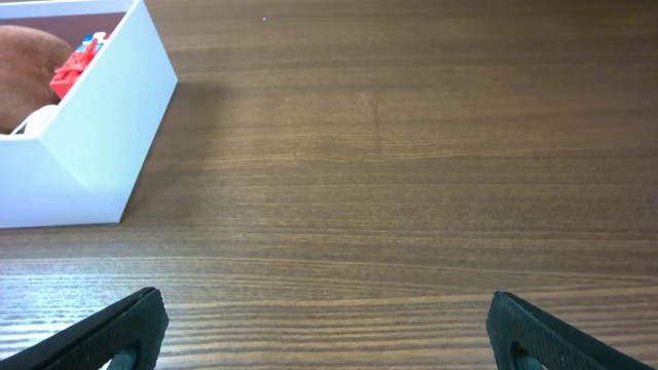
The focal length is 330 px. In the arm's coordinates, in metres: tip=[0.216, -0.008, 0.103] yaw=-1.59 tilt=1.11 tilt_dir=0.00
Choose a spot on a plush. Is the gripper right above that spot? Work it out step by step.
Plush: pixel (35, 51)
Where the gripper would land: below the image
Error right in the image ≈ -0.249 m
Error up in the image ≈ 0.227 m
Image right, in the arm's axes = (cos(yaw), sin(yaw)) = (cos(-1.59), sin(-1.59)) = (-0.019, -1.000)
Image up, in the arm's axes = (-sin(yaw), cos(yaw)) = (1.000, -0.019)
Move = error right × image right + error up × image up = -0.249 × (-0.019, -1.000) + 0.227 × (1.000, -0.019) = (0.232, 0.245) m
Goal = tip + move = (0.216, -0.008) + (0.232, 0.245) = (0.448, 0.237) m
Length of the move = √(0.232² + 0.245²) = 0.337 m
Lined up (within 0.02 m)? 0.337 ≥ 0.02, so no
